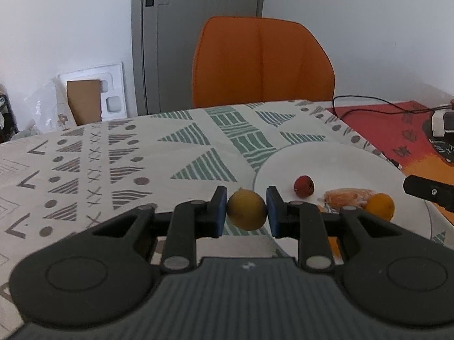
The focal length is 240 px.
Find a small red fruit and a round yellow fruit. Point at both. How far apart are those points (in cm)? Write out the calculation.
Small red fruit: at (304, 186), depth ≈ 25.8 cm
Round yellow fruit: at (247, 215), depth ≈ 12.5 cm
Gap in the image plane ≈ 6.4 cm
Depth gap = 25.8 - 12.5 = 13.3 cm
Straight-line distance = √(gap in the image plane² + depth gap²) = √(6.4² + 13.3²) = 14.8 cm
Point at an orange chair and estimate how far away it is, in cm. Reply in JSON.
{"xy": [262, 63], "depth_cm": 72.9}
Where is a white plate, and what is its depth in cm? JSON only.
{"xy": [332, 158], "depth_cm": 30.1}
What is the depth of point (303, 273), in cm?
5.4
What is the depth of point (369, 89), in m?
0.90
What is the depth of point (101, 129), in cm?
35.1
